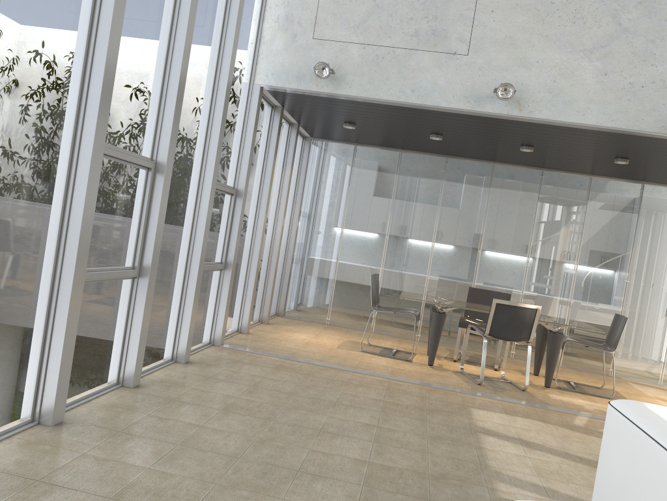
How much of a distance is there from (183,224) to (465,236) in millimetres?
4663

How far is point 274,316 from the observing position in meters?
8.52

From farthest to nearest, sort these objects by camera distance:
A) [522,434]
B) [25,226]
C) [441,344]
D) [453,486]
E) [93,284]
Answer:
1. [441,344]
2. [522,434]
3. [93,284]
4. [453,486]
5. [25,226]

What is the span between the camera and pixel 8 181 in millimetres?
2737

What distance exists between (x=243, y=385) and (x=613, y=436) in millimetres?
2798

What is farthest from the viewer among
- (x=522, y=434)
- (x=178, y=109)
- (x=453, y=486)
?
(x=522, y=434)

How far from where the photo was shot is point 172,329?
493 centimetres

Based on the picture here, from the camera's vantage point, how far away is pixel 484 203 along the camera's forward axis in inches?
324

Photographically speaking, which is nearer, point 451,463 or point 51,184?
point 51,184

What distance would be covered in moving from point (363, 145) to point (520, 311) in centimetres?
360

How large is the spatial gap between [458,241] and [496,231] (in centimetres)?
54

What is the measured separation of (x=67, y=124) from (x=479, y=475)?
311 cm

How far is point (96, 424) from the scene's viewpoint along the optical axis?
3.34 m

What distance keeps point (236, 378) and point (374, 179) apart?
442cm

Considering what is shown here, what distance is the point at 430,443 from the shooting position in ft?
12.9

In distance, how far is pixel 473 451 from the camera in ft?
12.9

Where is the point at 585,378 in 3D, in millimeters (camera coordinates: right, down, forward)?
(3268, 1653, 7498)

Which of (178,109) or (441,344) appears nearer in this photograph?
(178,109)

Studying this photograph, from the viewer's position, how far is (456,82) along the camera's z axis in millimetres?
5576

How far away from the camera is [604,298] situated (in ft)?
26.2

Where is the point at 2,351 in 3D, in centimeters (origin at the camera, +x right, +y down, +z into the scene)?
(-165, 51, 289)

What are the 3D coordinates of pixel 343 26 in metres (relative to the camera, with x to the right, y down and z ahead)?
(0.10, -2.22, 5.74)
